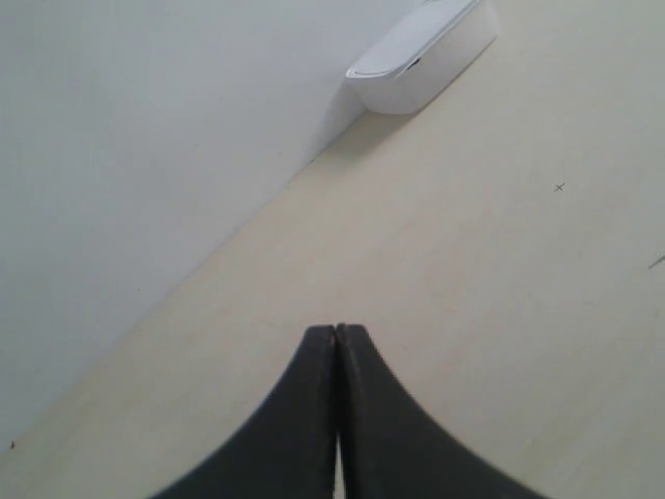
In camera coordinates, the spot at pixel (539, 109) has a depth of 48.3 cm.
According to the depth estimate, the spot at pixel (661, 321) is 27.5 cm from the camera.
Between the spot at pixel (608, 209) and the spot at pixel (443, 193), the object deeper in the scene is the spot at pixel (443, 193).
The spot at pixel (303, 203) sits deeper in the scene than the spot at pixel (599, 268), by 31.0 cm.
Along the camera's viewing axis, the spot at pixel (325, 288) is 47.4 cm out.
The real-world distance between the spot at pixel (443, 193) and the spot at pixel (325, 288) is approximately 14.0 cm.
